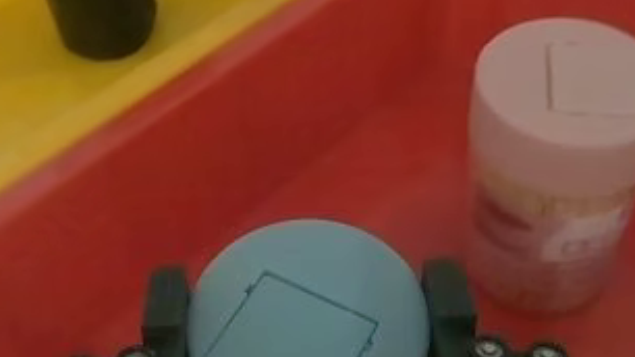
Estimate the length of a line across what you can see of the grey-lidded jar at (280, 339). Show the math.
True size ≈ 4.7 cm
Edges: (189, 339), (428, 339)
Apparent size = 428 - 189 = 239 px
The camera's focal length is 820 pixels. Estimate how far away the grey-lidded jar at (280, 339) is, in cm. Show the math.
Distance from the camera = focal length * true size / apparent size = 820 * 4.7 / 239 = 16.1 cm
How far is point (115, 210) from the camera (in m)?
0.238
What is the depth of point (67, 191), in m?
0.221
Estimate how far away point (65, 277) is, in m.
0.235
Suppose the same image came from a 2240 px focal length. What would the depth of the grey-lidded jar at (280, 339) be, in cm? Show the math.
Distance from the camera = focal length * true size / apparent size = 2240 * 4.7 / 239 = 44.1 cm
